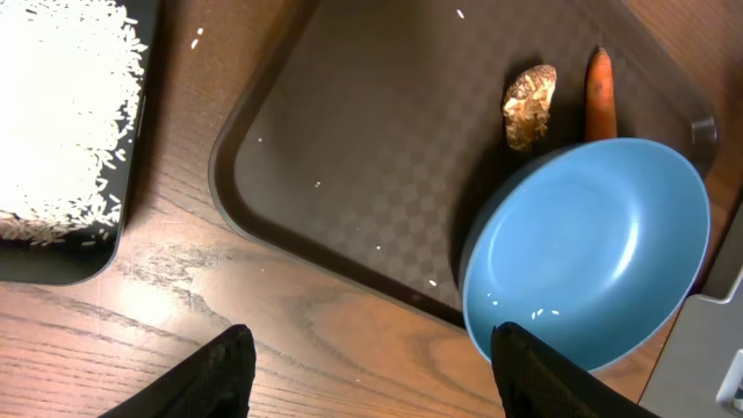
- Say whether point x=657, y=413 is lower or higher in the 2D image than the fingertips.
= lower
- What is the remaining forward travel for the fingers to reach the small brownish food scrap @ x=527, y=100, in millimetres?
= 219
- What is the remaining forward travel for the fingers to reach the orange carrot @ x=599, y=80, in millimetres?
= 254
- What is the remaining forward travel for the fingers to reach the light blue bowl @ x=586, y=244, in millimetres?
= 216
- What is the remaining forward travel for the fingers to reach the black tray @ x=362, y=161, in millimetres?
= 187
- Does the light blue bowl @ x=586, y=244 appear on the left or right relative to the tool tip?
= right
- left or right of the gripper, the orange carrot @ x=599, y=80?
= right
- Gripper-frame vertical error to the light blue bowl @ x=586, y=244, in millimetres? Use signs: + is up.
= -102
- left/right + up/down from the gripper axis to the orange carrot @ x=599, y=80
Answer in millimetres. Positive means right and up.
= 186, 32
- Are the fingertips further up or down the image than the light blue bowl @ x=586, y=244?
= down
